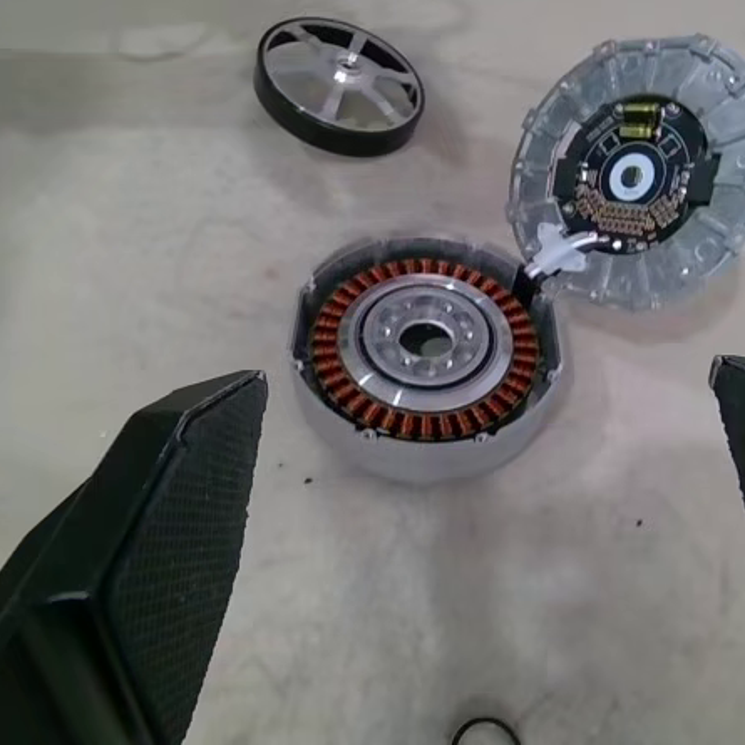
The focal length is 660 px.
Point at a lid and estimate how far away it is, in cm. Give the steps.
Pixel: (647, 166)
Edge pixels: (609, 304), (680, 37)
Apparent size = sqrt((680 - 609)^2 + (304 - 37)^2) = 276 px
Real size ≈ 8.8 cm
Distance = focal length * real size / apparent size = 660 * 8.8 / 276 = 21.0 cm
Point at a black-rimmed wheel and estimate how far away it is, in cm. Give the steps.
Pixel: (337, 87)
Edge pixels: (257, 60), (421, 115)
Apparent size = sqrt((421 - 257)^2 + (115 - 60)^2) = 173 px
Real size ≈ 8.1 cm
Distance = focal length * real size / apparent size = 660 * 8.1 / 173 = 30.9 cm
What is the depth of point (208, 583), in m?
0.078
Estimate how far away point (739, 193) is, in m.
0.198
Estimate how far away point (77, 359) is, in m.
0.239
